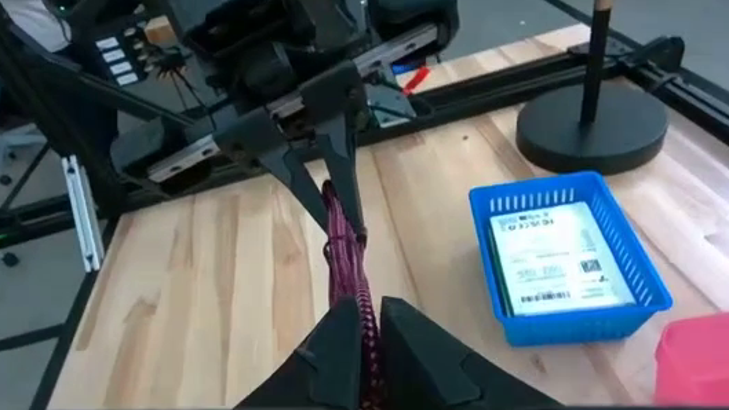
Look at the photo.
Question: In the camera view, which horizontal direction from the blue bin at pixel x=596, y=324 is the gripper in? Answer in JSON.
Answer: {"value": "left"}

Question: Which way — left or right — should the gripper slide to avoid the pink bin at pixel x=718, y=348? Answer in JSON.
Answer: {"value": "left"}

